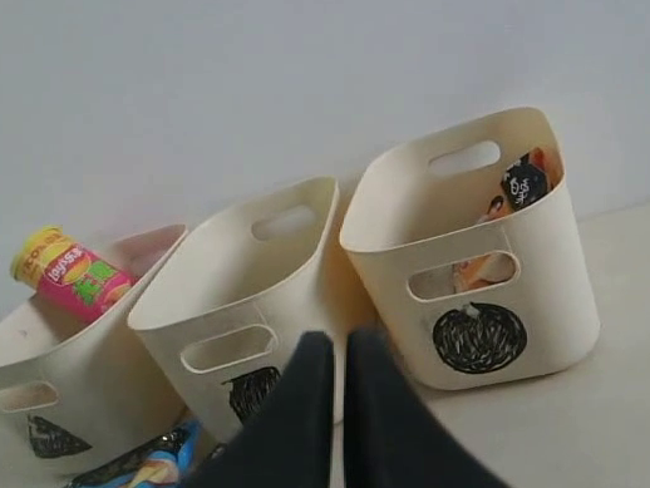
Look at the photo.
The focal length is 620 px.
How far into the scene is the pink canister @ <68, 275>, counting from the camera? 66.7 centimetres
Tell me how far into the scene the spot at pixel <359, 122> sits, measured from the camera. 64.1 centimetres
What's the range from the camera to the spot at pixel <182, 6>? 61.2 centimetres
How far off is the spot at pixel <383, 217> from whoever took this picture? 61.5 centimetres
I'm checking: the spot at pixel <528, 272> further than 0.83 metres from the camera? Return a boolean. false
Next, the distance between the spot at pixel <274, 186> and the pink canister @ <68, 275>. 23.6 centimetres
